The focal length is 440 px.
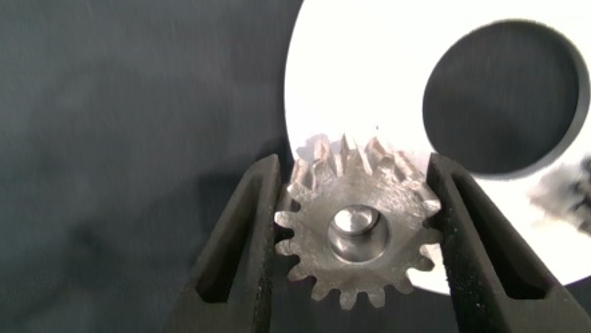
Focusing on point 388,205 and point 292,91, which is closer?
point 388,205

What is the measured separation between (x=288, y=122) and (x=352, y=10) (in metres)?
0.040

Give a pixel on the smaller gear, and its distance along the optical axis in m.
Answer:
(356, 262), 0.106 m

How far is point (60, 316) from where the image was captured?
7.26 inches

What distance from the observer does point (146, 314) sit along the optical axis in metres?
0.179

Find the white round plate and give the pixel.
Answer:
[361,68]

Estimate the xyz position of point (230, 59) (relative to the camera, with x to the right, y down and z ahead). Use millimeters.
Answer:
(-21, -35, 147)

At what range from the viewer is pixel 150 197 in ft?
0.540

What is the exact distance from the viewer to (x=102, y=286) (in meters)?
0.178

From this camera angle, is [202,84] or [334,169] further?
[202,84]

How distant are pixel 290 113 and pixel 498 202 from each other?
0.075m

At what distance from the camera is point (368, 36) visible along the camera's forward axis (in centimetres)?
13.4

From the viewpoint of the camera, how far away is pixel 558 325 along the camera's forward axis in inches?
2.66

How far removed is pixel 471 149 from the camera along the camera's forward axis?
0.144 metres

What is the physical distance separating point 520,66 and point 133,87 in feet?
0.422

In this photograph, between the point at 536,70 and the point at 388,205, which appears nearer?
the point at 388,205

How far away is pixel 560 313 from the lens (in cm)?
7.0

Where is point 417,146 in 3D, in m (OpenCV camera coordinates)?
(0.040, -0.006, 0.141)

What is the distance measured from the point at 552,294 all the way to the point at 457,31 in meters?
0.086
